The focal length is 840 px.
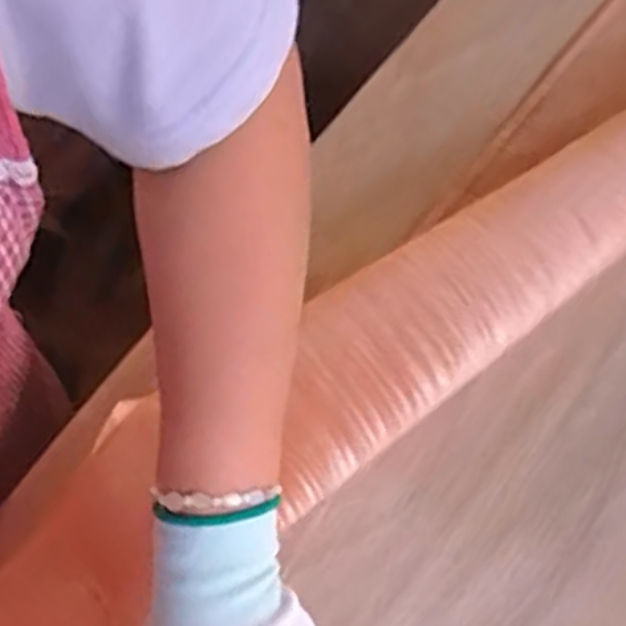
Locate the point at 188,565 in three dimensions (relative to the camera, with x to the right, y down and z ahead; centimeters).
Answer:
(-5.6, 11.5, 36.6)

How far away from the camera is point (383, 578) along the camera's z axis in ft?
1.551

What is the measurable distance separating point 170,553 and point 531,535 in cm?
22.7

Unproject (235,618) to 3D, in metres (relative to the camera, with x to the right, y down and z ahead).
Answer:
(-0.035, 0.140, 0.367)

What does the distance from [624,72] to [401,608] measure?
432 millimetres

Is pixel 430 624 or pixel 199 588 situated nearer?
pixel 199 588

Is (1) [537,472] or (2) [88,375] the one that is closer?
(1) [537,472]

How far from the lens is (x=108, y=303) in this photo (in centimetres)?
130.7

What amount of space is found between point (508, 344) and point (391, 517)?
128mm

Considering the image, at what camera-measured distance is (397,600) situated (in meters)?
0.467

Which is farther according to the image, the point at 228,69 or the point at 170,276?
the point at 170,276

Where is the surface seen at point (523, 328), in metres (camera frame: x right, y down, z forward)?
(0.127, 0.013, 0.530)

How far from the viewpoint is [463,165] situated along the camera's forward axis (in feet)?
2.104

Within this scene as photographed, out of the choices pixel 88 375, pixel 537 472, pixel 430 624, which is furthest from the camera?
pixel 88 375

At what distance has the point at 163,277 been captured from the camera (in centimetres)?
37.3

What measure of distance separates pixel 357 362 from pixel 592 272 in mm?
163

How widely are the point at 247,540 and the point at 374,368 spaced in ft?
0.507

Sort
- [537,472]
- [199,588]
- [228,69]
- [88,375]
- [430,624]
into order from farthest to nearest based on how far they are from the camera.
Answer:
1. [88,375]
2. [537,472]
3. [430,624]
4. [199,588]
5. [228,69]

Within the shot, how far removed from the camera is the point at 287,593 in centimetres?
39.5

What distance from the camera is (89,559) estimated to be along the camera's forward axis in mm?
451

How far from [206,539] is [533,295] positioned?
0.272 meters

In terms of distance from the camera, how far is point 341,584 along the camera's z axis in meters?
0.468

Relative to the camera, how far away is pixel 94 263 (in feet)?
4.259
